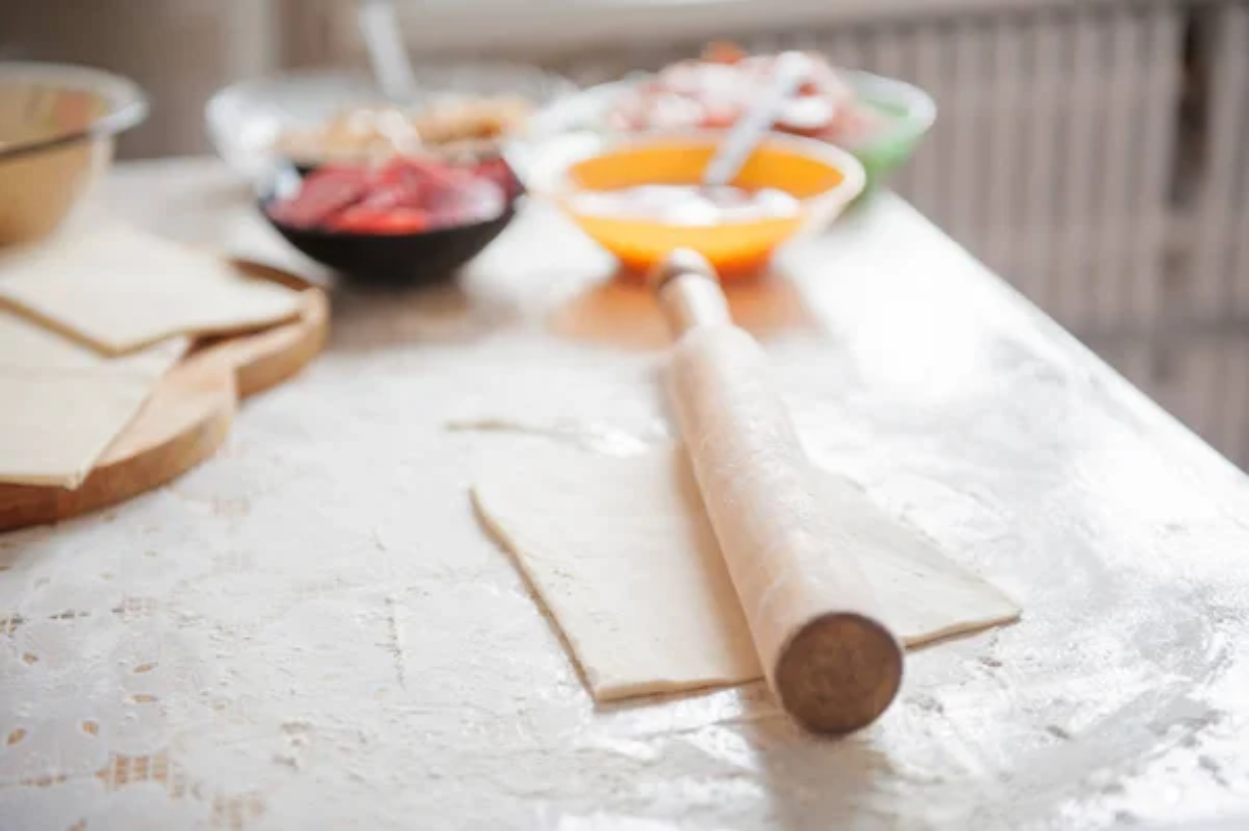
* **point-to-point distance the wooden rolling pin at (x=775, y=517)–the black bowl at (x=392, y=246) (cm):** 37.7
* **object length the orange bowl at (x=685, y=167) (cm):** 18.4
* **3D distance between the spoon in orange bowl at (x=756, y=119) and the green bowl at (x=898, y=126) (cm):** 9.4
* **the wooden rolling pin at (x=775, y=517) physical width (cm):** 4.2
